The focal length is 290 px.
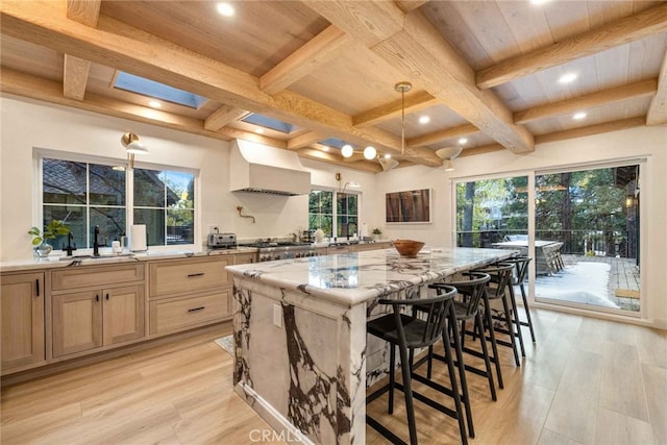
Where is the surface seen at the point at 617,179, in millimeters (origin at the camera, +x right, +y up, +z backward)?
(3663, 551, -3742)

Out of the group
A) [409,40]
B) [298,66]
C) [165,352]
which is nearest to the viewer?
[409,40]

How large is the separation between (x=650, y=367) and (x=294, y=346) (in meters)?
3.04

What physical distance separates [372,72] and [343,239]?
3604mm

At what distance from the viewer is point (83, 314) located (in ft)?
8.20

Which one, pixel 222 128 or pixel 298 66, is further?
pixel 222 128

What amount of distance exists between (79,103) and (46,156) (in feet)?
1.99

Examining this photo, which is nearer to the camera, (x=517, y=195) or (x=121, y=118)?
(x=121, y=118)

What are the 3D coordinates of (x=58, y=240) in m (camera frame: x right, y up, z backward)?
(-2.69, -0.17, -2.84)

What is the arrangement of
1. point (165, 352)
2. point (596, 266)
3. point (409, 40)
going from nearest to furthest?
1. point (409, 40)
2. point (165, 352)
3. point (596, 266)

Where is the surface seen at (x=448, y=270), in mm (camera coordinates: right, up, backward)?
(783, -326, -1972)

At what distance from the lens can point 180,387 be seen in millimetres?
2195

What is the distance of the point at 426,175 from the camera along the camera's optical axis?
5387 mm

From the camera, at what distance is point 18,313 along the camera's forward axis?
2211 mm

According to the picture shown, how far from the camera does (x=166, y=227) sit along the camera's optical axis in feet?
11.6

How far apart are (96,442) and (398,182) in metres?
5.35

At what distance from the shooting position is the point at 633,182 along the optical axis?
3641 mm

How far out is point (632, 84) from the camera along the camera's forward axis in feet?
8.70

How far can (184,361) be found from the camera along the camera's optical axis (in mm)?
2617

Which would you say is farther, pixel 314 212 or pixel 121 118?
pixel 314 212

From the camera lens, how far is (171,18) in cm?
183

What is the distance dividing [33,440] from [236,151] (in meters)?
3.15

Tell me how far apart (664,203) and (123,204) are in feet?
20.2
